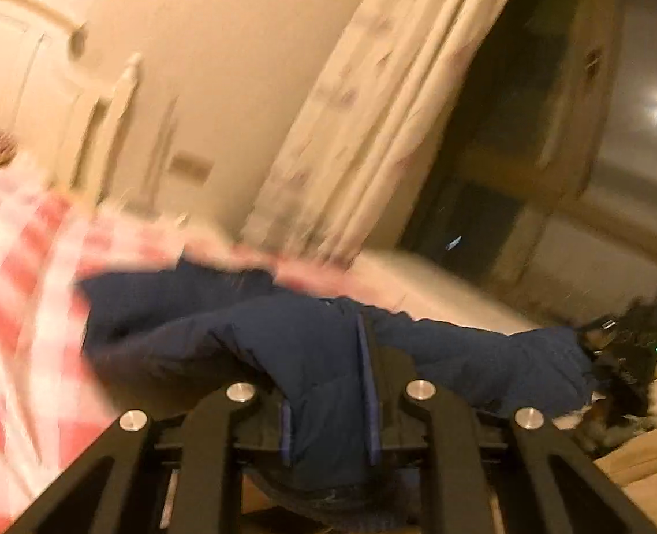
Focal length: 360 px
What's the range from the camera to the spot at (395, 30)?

116.4 cm

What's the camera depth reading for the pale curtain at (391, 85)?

112.2 cm

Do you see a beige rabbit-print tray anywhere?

no

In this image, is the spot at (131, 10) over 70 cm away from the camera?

yes

